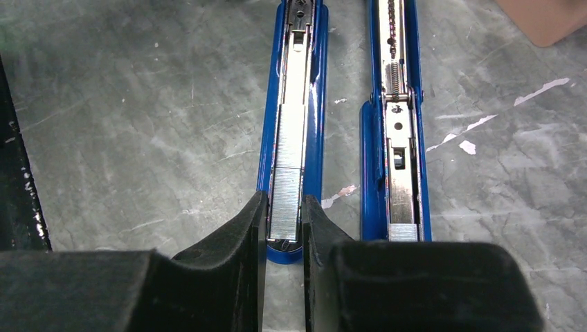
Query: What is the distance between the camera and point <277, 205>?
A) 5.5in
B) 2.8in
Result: A
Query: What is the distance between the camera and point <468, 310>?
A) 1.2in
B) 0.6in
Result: A
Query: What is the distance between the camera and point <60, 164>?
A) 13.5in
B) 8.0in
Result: B
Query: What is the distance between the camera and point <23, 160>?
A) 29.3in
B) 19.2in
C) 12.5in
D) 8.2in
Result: D
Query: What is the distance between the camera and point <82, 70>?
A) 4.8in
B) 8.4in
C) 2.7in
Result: B
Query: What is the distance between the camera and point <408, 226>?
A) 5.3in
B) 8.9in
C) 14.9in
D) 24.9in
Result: A
